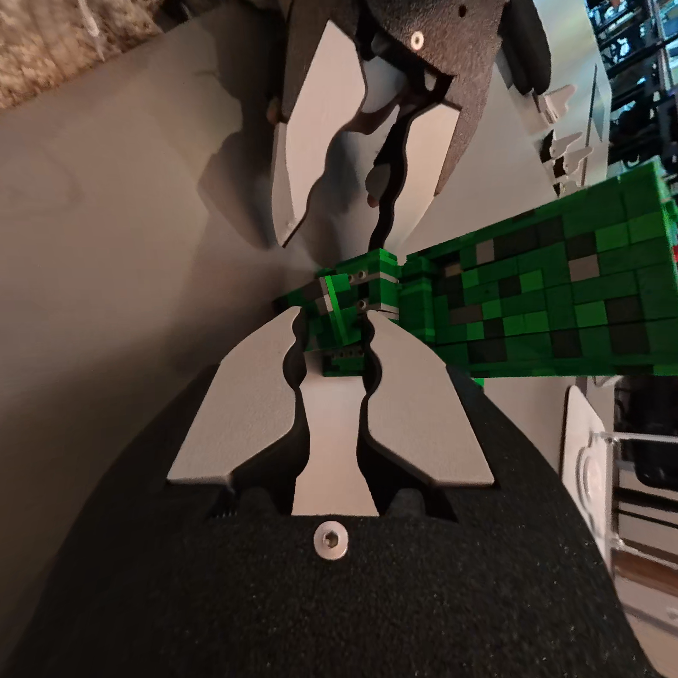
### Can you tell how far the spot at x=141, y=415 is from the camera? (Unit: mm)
125 millimetres.

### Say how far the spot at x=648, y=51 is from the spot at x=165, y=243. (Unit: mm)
5198 millimetres.

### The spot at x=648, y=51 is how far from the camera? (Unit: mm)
3035 millimetres.

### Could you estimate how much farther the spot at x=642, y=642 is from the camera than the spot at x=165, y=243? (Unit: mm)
2228 millimetres.

